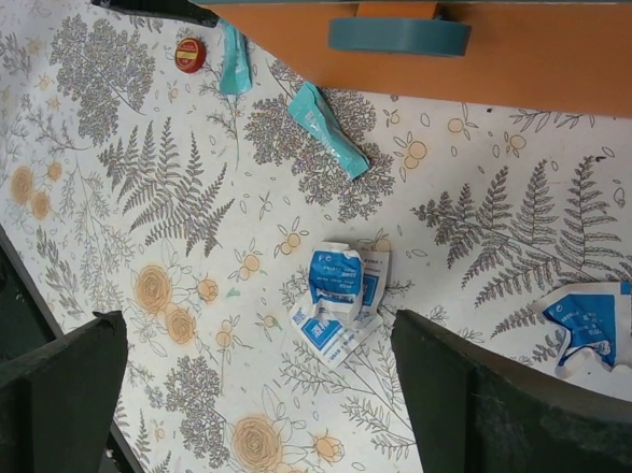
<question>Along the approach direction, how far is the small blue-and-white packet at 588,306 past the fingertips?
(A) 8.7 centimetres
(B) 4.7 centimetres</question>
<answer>B</answer>
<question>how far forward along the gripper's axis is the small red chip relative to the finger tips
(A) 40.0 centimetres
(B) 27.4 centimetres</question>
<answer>B</answer>
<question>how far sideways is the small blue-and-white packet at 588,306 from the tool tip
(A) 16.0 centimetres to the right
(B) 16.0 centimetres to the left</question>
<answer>A</answer>
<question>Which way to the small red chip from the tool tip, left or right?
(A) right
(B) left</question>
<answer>B</answer>
